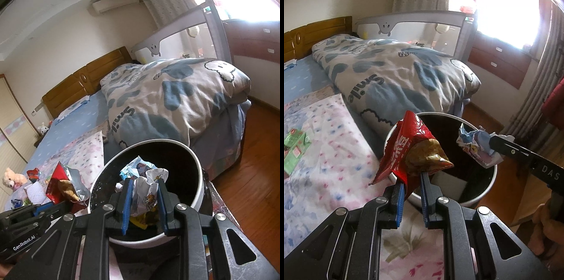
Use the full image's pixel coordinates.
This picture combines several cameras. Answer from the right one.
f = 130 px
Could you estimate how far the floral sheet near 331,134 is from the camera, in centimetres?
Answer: 21.5cm.
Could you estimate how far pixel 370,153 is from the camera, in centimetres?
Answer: 21.5cm.
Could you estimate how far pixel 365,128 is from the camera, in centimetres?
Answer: 36.5cm.
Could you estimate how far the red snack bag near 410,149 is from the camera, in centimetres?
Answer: 10.8cm.
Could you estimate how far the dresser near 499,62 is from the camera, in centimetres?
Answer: 106.1cm.
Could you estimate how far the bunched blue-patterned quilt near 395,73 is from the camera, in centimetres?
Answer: 41.2cm.
